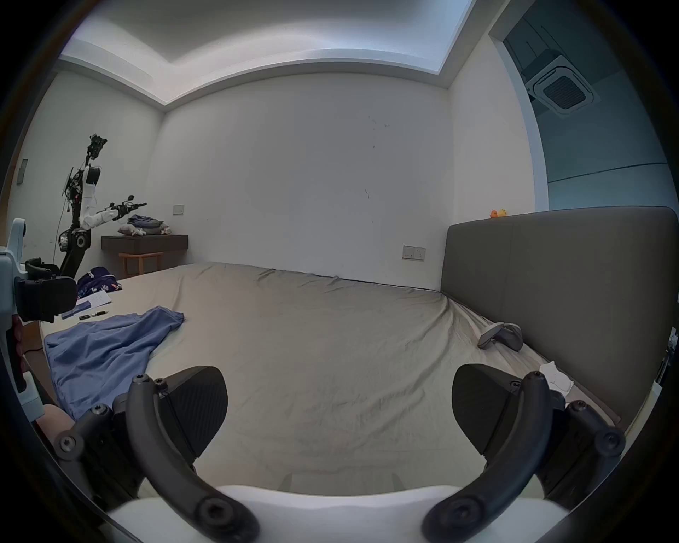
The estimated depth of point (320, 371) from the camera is 0.41 m.
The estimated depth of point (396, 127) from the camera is 1.27 m.
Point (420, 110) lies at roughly 1.22 m from the camera.
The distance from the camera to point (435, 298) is 1.12 m.
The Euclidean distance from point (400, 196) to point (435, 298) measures 0.76 m.
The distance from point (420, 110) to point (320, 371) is 1.89 m.
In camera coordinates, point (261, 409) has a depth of 0.27 m.
